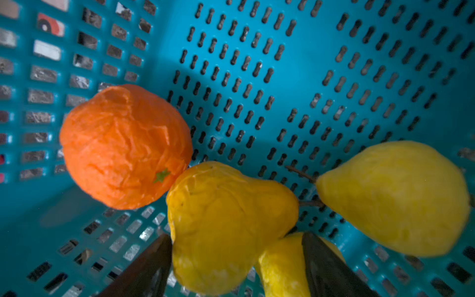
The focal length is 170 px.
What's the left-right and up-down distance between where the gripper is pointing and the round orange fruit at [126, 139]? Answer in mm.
Left 53 millimetres / up 54 millimetres
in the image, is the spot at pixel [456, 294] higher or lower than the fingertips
Lower
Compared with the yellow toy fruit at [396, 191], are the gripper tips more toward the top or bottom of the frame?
Bottom
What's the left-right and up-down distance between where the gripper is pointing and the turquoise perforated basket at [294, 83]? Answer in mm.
Right 41 millimetres / up 73 millimetres
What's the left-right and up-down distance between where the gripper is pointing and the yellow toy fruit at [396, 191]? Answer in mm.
Right 73 millimetres / up 37 millimetres
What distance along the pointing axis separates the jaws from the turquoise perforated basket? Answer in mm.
About 59 millimetres
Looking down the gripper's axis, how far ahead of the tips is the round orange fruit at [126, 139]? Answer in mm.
About 13 millimetres
